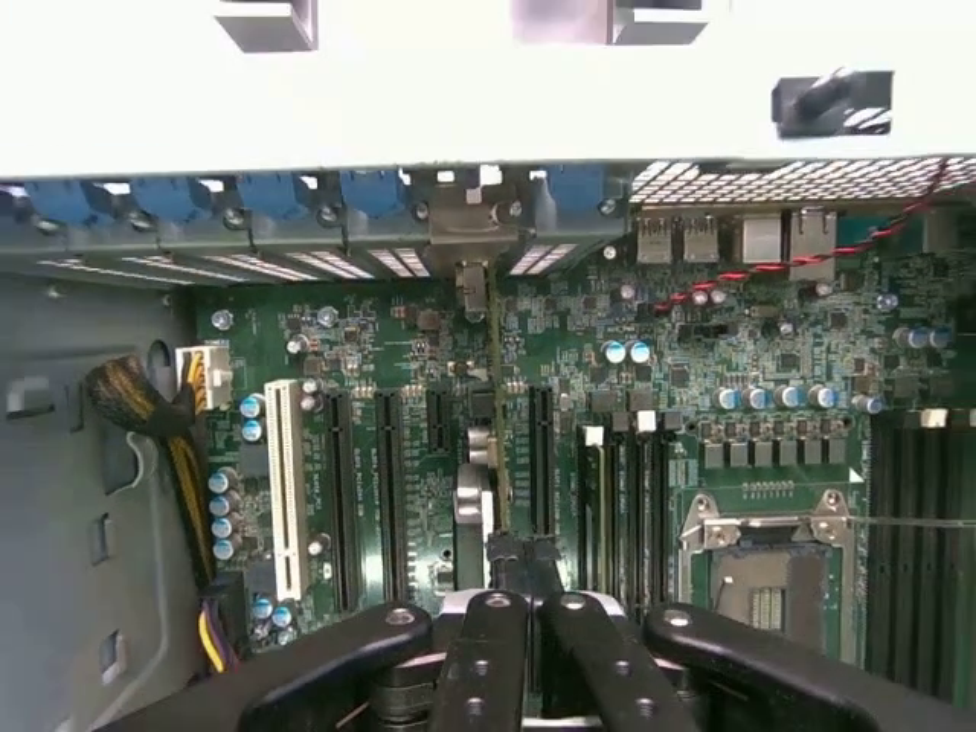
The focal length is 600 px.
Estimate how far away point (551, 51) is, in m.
0.088
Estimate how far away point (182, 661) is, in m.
0.228
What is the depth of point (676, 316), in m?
0.242
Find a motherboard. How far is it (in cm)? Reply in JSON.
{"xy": [690, 446], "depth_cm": 24.7}
